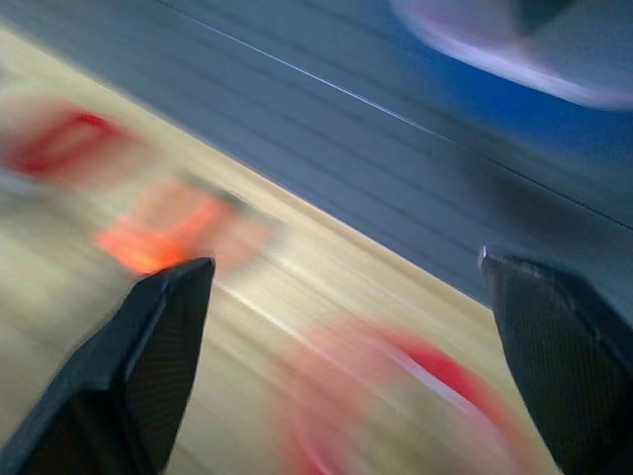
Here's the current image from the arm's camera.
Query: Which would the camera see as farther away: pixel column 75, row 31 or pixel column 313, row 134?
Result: Pixel column 75, row 31.
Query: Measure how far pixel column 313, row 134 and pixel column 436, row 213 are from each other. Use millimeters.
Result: 98 mm.
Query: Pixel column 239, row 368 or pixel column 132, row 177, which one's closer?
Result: Pixel column 239, row 368.
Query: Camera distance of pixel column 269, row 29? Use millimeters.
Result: 231 mm.
